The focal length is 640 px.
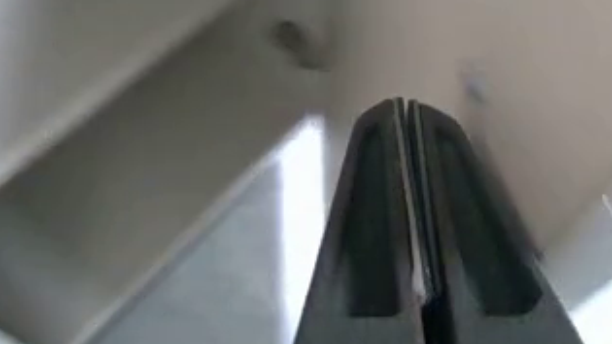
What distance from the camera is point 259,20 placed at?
26.54 inches

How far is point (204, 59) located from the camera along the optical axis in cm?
77.7

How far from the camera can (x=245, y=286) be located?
2.695 feet

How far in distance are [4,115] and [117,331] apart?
420 mm

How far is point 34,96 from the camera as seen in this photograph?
435 mm

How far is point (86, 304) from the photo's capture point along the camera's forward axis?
2.151ft

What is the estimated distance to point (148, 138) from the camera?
73.2 centimetres

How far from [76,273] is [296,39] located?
1.067ft

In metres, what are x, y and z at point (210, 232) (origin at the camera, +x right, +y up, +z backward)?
(-0.121, -0.077, -0.842)

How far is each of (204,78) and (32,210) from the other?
239 mm

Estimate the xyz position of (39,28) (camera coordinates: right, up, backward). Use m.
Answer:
(-0.186, 0.102, -0.459)

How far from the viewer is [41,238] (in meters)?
0.678

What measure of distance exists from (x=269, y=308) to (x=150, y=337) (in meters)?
0.145

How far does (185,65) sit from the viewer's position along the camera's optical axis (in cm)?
77.2

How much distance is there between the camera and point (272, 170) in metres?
0.881

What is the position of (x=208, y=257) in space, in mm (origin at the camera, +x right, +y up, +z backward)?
(-121, -108, -829)
